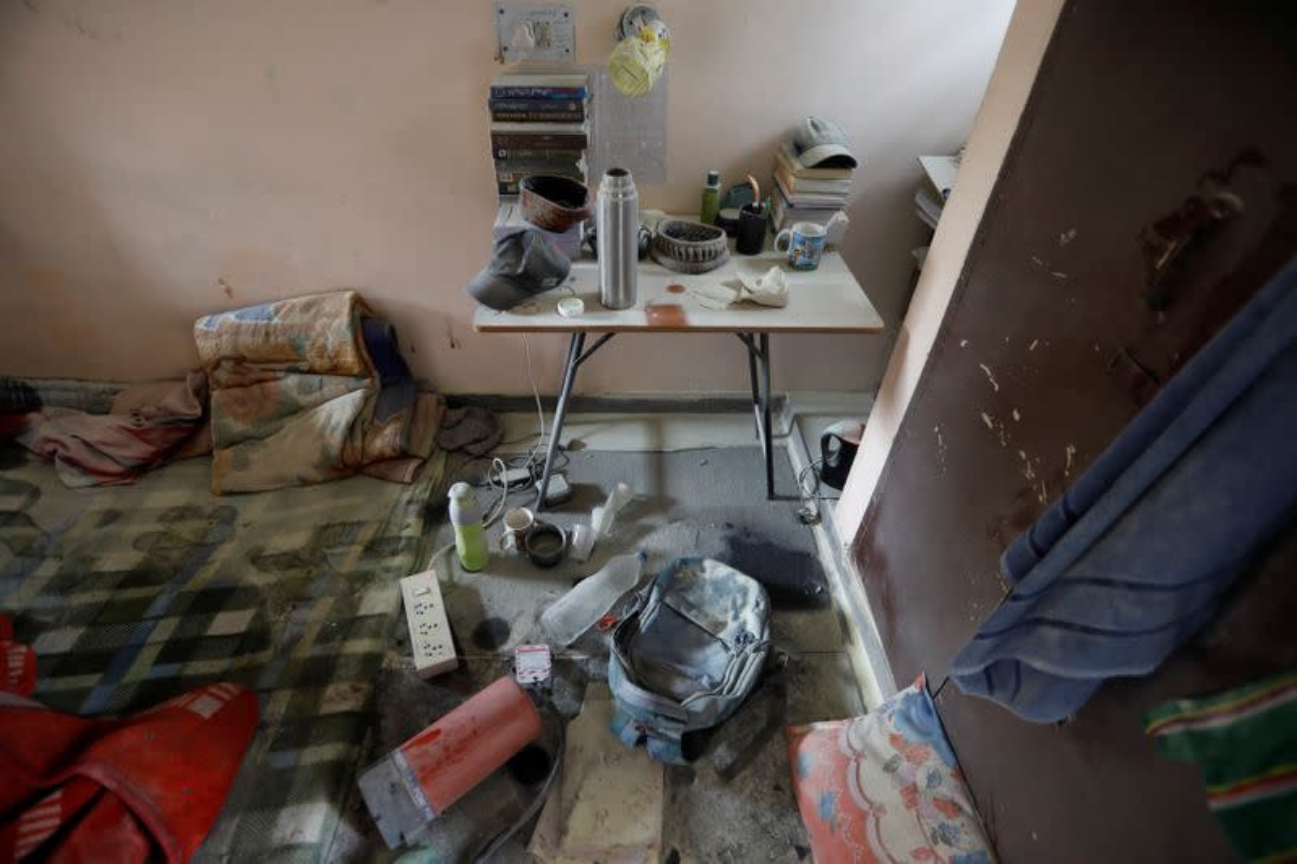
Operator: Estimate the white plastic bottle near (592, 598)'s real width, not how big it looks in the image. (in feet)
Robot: ~0.3 feet
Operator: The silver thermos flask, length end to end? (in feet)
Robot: ~0.9 feet
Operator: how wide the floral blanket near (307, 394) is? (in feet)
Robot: ~2.0 feet
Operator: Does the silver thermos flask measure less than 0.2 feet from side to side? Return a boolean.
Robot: False
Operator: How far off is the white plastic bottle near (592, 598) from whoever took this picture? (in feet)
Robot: ~5.6 feet
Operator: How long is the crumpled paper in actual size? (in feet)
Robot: ~0.6 feet
